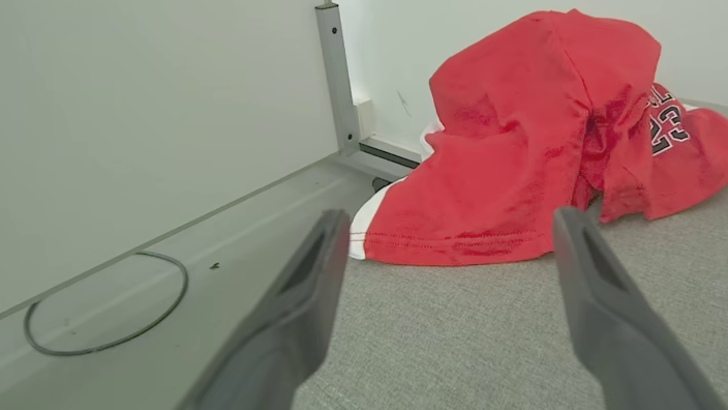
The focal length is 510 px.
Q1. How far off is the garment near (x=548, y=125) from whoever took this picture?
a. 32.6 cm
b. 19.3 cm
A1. a.

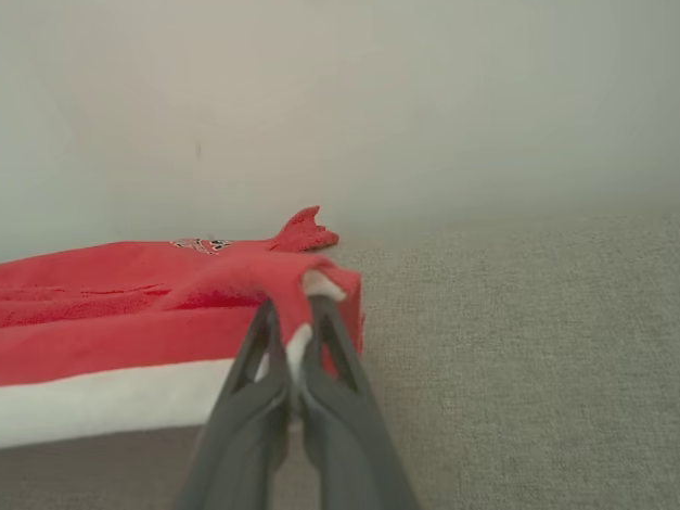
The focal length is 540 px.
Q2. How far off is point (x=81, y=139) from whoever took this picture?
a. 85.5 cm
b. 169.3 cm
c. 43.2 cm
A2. c.

